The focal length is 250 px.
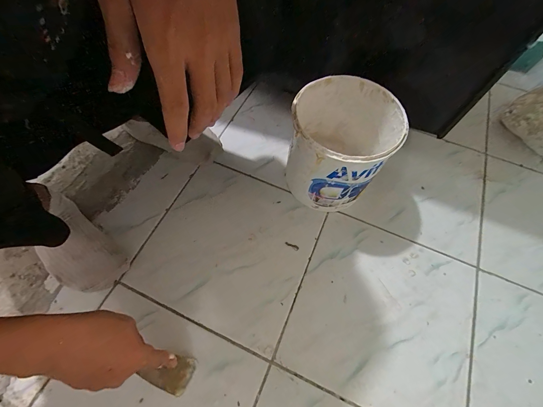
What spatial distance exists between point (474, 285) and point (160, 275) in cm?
58.6

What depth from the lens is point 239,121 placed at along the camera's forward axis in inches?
24.84

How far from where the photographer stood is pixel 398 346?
418mm

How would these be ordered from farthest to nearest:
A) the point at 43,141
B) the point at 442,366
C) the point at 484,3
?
the point at 442,366 → the point at 43,141 → the point at 484,3

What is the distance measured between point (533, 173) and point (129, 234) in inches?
36.47

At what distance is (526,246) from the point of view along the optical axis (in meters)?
0.499

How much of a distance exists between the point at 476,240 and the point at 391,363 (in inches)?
11.85

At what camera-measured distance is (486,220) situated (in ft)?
1.759

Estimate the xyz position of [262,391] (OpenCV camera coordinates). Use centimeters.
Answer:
(-1.3, 28.8, 38.5)

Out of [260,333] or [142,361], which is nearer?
[142,361]

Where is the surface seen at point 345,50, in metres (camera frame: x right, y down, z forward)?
(0.149, -0.310, 0.510)

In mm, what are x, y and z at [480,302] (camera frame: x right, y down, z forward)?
(381, 180, 457)

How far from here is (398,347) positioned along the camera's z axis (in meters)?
0.417

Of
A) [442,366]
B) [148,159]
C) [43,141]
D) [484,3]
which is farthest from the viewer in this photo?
[148,159]

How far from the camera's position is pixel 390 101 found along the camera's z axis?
428 mm

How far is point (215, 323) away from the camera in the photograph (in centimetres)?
42.5

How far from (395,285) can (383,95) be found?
0.340 metres

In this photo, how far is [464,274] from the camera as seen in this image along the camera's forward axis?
0.478 metres

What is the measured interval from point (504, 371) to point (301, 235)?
1.298 feet

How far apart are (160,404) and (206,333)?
11.0cm

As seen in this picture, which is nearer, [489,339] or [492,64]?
[492,64]

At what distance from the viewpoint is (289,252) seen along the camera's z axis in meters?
0.478
